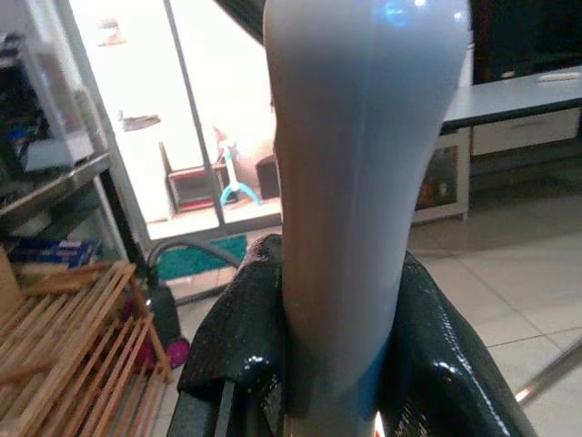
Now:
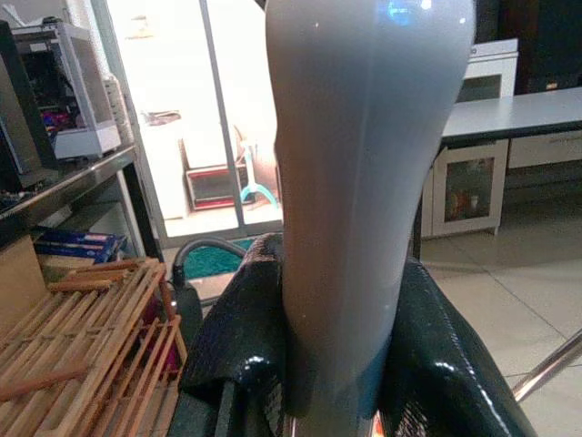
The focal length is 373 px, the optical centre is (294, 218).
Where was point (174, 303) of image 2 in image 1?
[148, 302]
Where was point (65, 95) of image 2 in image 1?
[34, 108]
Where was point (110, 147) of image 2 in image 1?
[82, 156]
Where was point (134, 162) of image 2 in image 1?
[109, 169]
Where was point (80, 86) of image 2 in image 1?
[48, 99]
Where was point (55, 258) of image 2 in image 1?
[30, 265]
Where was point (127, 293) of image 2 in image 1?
[95, 294]
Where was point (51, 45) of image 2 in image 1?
[16, 61]
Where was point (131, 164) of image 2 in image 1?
[107, 170]
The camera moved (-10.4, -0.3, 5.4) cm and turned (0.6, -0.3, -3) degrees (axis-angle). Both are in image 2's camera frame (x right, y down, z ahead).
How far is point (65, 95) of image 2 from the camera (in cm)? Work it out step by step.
Match in image 1: (34, 108)
Lens distortion: small
Without the rotation = (34, 108) rotated by (-0.6, 0.3, 3) degrees = (44, 99)
Disparity in x = 44 - 65 = -21 px
Pixels from centre = 44 - 294 = -250 px
Depth = (focal length · move right - pixels from centre · move ahead) / disparity = (373 · (-10.4) - (-250) · 5.4) / (-21) = (-3879.2 - (-1350)) / (-21) = -2529.2 / (-21) = 120.4 cm
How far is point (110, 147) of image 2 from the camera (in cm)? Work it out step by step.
Match in image 1: (82, 156)
Lens distortion: small
Without the rotation = (82, 156) rotated by (-0.6, 0.3, 3) degrees = (88, 149)
Disparity in x = 88 - 110 = -22 px
Pixels from centre = 88 - 294 = -206 px
Depth = (focal length · move right - pixels from centre · move ahead) / disparity = (373 · (-10.4) - (-206) · 5.4) / (-22) = (-3879.2 - (-1112.4)) / (-22) = -2766.8 / (-22) = 125.8 cm
